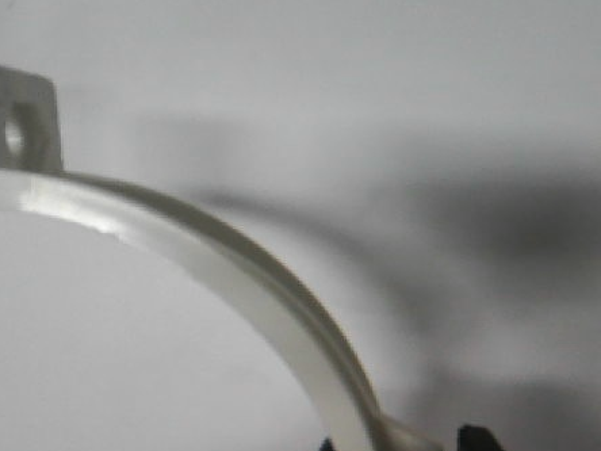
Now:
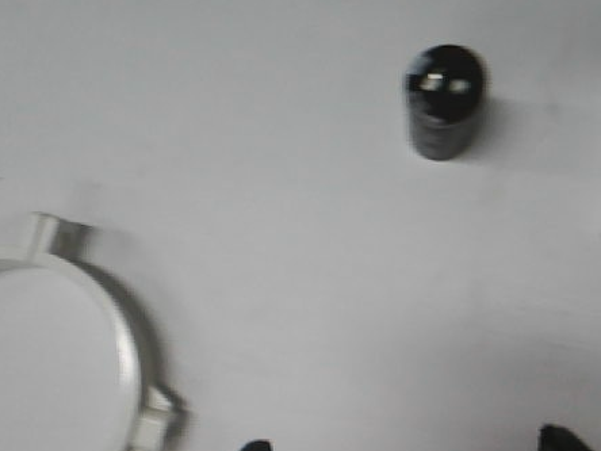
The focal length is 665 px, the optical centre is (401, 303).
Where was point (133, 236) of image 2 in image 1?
[121, 80]
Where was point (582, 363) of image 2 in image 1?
out of view
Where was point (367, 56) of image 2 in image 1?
out of view
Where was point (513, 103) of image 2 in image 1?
out of view
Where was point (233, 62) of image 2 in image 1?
out of view
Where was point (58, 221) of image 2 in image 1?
out of view
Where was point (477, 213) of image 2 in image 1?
out of view
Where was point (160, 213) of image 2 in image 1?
[162, 26]
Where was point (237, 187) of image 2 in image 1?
out of view
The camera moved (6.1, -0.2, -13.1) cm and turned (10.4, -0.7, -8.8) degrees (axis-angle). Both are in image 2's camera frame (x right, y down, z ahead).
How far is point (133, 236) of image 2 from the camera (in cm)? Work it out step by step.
In image 1: (121, 80)
Lens distortion: small
Without the rotation = (121, 80) rotated by (-10.4, 0.7, 8.8) degrees = (170, 171)
Disparity in y = 171 - 236 = -65 px
Pixels from centre = 171 - 303 = -132 px
Depth = (focal length * move down - pixels from centre * move ahead) / disparity = (665 * (-0.2) - (-132) * (-13.1)) / (-65) = (-133 - 1729.2) / (-65) = -1862.2 / (-65) = 28.6 cm
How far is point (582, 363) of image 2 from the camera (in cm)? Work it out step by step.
In image 1: out of view, so can't triangulate
Depth ~ 28.1 cm
